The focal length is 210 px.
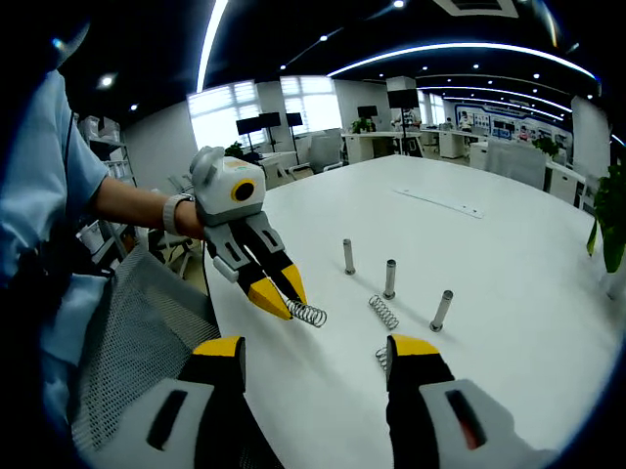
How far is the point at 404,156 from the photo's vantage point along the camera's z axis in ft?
3.64

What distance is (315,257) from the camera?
0.39 m

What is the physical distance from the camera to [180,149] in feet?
11.37

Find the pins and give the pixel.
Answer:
(391,278)

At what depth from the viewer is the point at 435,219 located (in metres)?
0.43

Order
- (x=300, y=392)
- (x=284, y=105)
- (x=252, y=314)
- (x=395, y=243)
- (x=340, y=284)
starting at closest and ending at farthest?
1. (x=300, y=392)
2. (x=252, y=314)
3. (x=340, y=284)
4. (x=395, y=243)
5. (x=284, y=105)

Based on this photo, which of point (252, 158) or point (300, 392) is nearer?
point (300, 392)

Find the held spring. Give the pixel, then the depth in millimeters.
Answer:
(308, 313), 190 millimeters

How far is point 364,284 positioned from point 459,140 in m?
5.75

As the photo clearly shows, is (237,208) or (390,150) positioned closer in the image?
(237,208)

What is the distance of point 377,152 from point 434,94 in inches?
178.75

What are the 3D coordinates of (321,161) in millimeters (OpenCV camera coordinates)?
(53, -1032, 2505)

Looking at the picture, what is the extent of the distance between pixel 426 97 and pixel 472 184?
284.49 inches

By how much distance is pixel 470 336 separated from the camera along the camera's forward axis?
0.592ft

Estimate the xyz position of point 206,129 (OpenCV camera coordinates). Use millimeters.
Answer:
(-2449, -2508, 3614)

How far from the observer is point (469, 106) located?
14.415ft

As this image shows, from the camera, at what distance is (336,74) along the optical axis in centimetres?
424.4

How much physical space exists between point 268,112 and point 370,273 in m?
5.02

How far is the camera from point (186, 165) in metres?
3.66
